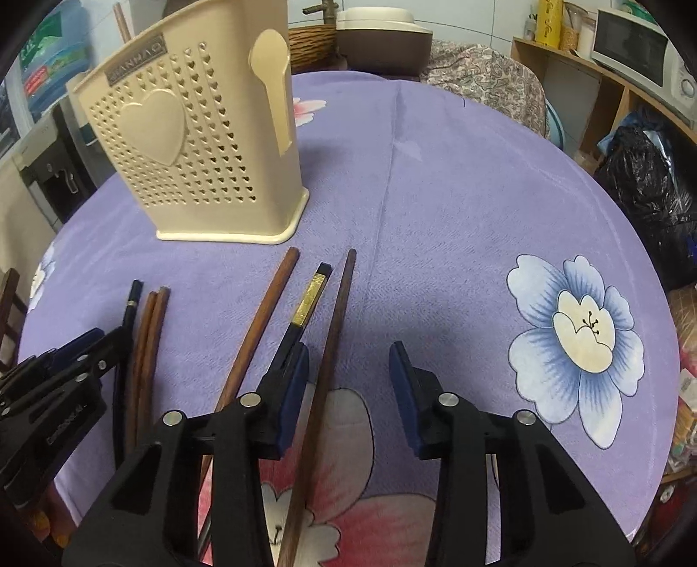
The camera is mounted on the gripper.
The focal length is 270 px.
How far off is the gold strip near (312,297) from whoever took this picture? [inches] 5.6
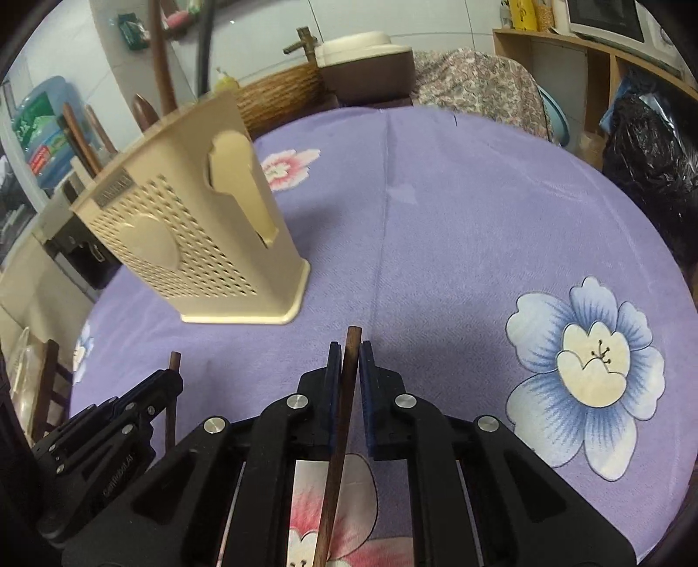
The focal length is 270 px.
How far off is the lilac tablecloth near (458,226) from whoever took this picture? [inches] 8.2
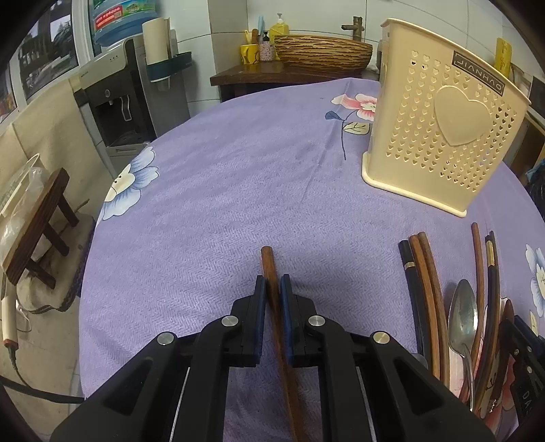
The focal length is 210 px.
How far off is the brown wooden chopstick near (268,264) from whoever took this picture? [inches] 5.2
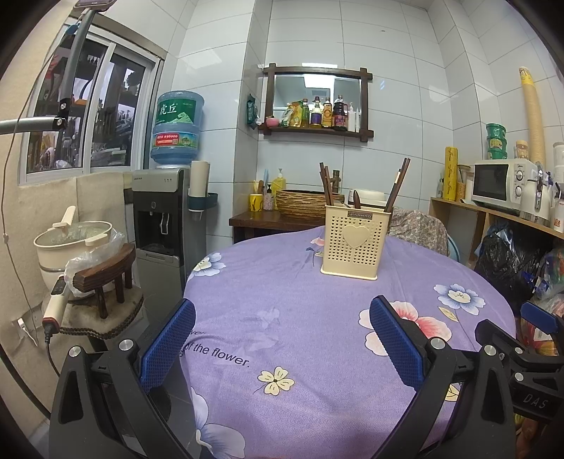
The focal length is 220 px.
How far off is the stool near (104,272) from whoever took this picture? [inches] 14.0
